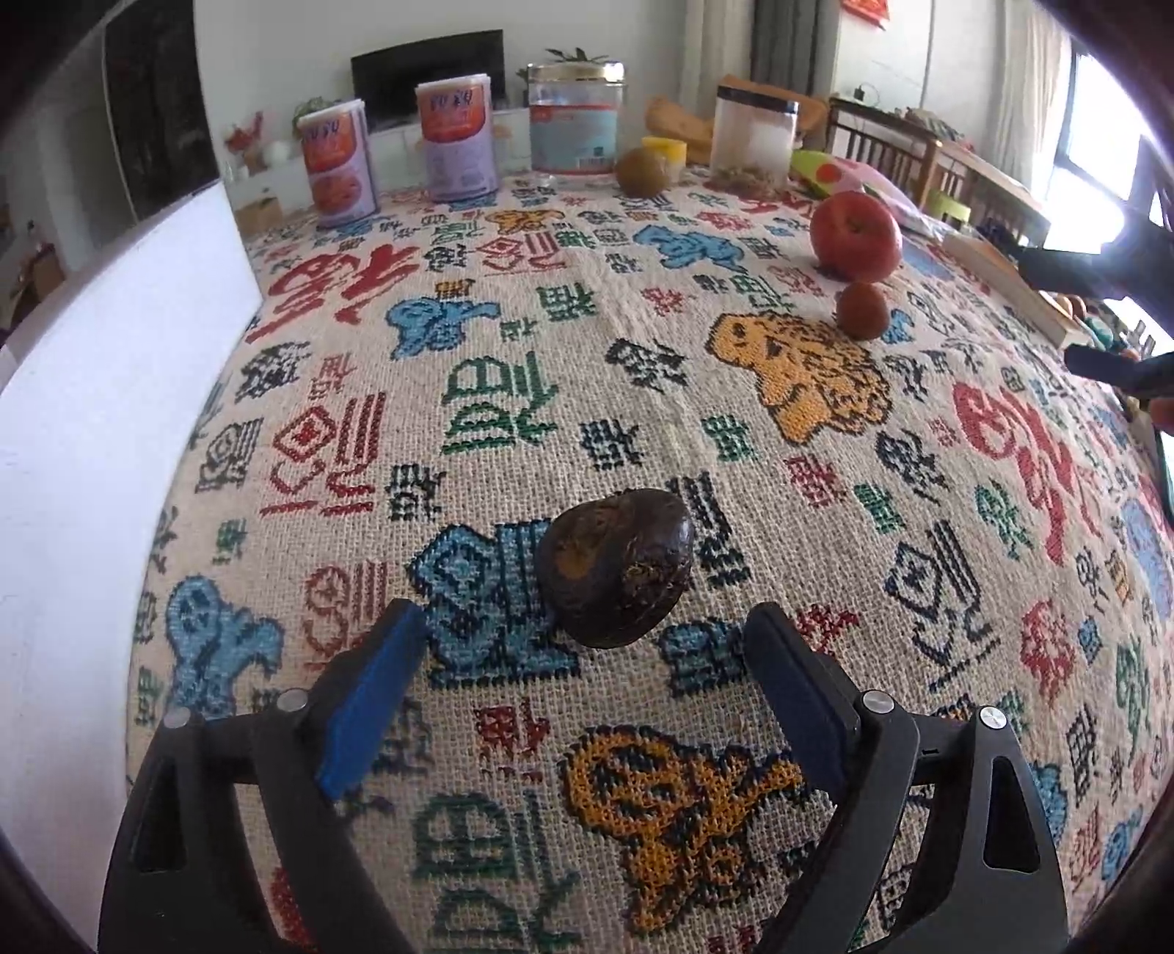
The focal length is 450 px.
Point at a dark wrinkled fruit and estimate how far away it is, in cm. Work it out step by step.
Position in the image: (613, 558)
Edge pixels: (542, 591), (691, 550)
Span in pixels = √((691 - 542)² + (591 - 550)²) = 155 px
Real span ≈ 3.7 cm
Depth = focal length × real span / span in pixels = 450 × 3.7 / 155 = 10.7 cm
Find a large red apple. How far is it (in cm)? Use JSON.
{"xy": [853, 230], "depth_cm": 21.9}
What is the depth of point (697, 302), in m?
0.22
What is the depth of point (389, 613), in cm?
9.9
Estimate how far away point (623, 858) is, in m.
0.08
